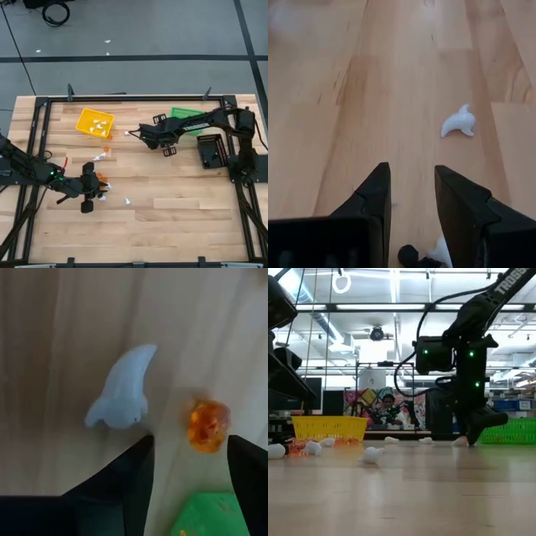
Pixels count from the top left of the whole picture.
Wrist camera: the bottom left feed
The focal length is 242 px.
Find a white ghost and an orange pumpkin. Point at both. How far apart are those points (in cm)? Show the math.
White ghost: pixel (121, 398), depth: about 9.2 cm
Orange pumpkin: pixel (208, 426), depth: about 11.3 cm
Gap across the image: about 3.8 cm
Depth gap = 11.3 - 9.2 = 2.1 cm
Total distance = sqrt(gap across the image^2 + depth gap^2) = sqrt(3.8^2 + 2.1^2) = 4.3 cm
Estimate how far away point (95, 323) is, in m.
0.078
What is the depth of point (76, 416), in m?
0.091
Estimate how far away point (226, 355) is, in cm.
10.7
